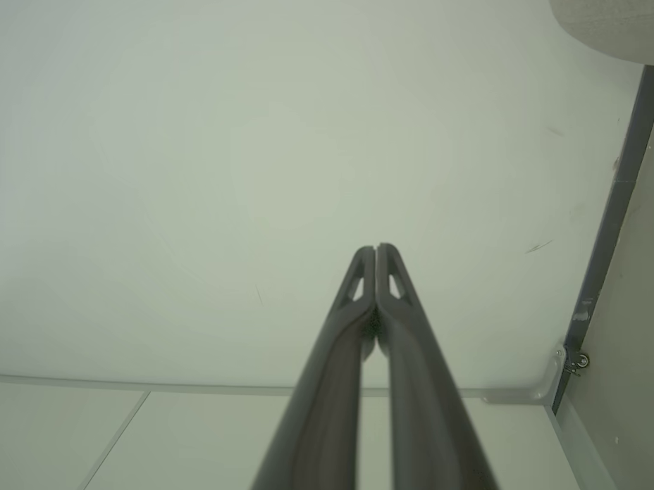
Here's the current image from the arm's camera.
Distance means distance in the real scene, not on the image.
<question>How far do you reckon point (x=488, y=408) is from point (x=451, y=270)? Tell me briefly.</question>
<answer>I'd say 46.0 cm.</answer>
<question>Measured from the camera, is point (x=451, y=270) farther than point (x=68, y=358)?</question>
<answer>No</answer>
<question>Checking: how far is point (x=424, y=171) from my camera right now? Tell me briefly.</question>
<answer>That's 71.9 cm.</answer>
<question>I want the one farther from the camera, point (x=44, y=400) or point (x=440, y=129). Tell me briefly.</question>
<answer>My answer is point (x=44, y=400).</answer>
<question>how far away is point (x=323, y=134) from the camera in this shot
Tell me briefly.</question>
<answer>It's about 70.4 cm away.</answer>
<question>How far does the camera sit from point (x=488, y=408)? Tell me briefly.</question>
<answer>Roughly 96.5 cm from the viewpoint.</answer>
<question>Calculate the distance from point (x=424, y=171) to point (x=68, y=358). Tell me briefly.</question>
<answer>Looks like 119.4 cm.</answer>
